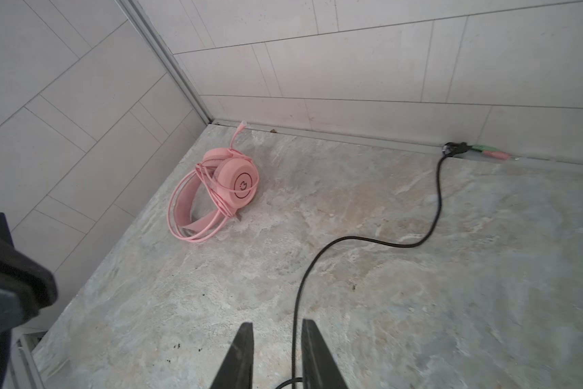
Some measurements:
1. Is the pink headset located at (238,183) beyond where the jaws end up after a 92 cm advance along their pointing direction? Return a boolean.
false
2. How far must the arm move sideways so the gripper is aligned with the pink headset?
7.3 cm to the left
